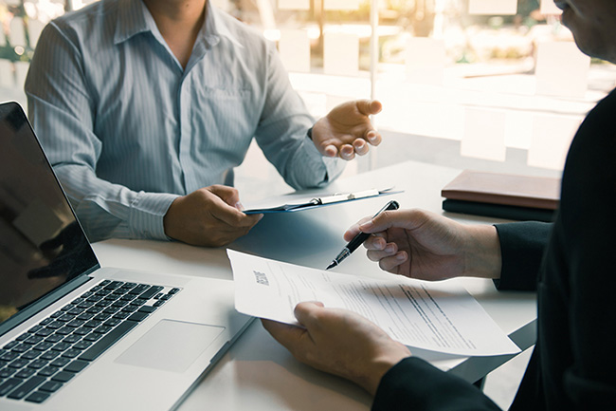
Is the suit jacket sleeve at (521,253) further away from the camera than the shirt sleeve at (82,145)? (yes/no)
No
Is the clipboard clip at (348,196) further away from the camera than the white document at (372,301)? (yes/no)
Yes
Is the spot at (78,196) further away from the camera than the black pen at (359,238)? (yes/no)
Yes
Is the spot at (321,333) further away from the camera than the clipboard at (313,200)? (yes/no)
No
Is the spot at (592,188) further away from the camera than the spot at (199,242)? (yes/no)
No
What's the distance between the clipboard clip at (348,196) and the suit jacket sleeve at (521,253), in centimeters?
~25.8 cm
